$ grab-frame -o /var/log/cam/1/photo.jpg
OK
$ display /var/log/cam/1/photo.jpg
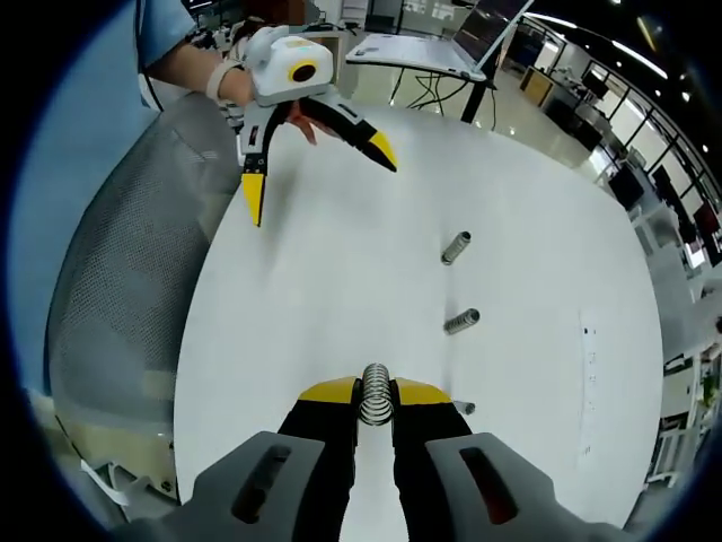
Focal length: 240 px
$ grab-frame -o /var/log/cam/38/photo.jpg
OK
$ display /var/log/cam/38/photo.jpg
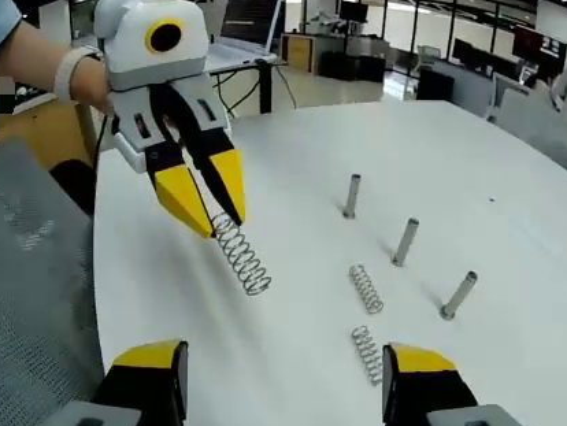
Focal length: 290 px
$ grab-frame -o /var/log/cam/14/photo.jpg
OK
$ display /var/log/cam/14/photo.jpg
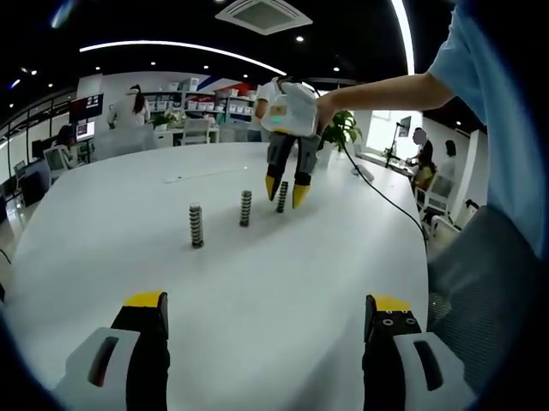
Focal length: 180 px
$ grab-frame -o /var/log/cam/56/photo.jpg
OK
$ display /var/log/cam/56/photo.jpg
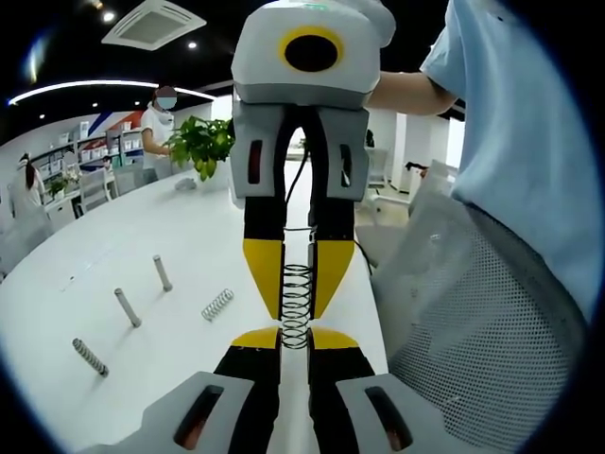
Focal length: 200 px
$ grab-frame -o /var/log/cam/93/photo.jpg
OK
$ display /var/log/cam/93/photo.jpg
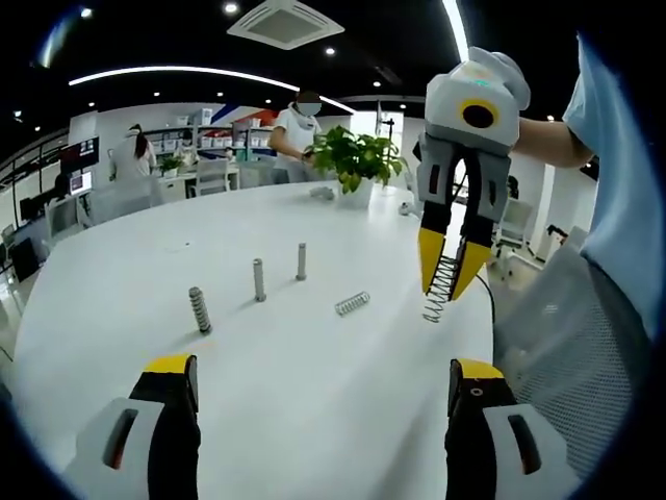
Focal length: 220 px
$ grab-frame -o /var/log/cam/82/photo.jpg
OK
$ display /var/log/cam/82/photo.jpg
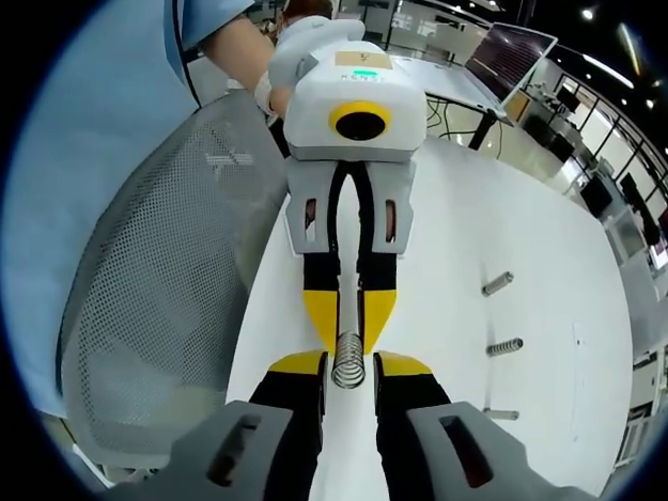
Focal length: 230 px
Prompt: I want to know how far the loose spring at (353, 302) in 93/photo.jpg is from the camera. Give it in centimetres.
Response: About 28.6 centimeters

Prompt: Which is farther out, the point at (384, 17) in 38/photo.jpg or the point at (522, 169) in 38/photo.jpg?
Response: The point at (384, 17) in 38/photo.jpg

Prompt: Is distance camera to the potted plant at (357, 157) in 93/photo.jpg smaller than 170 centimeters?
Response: Yes

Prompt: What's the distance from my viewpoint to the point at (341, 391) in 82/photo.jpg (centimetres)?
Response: About 20.1 centimeters

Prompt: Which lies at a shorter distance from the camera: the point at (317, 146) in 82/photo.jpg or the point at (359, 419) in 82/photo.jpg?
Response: The point at (317, 146) in 82/photo.jpg

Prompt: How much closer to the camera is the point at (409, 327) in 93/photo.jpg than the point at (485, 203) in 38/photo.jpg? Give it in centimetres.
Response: 14.6 centimeters

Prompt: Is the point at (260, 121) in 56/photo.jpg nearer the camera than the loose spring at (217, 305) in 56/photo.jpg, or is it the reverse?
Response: The point at (260, 121) in 56/photo.jpg

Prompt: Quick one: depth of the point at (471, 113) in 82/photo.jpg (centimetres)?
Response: About 242.8 centimeters

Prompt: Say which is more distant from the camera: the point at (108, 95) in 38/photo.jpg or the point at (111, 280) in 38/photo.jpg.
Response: The point at (111, 280) in 38/photo.jpg

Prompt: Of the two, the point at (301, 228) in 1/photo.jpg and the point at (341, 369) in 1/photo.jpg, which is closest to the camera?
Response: The point at (341, 369) in 1/photo.jpg

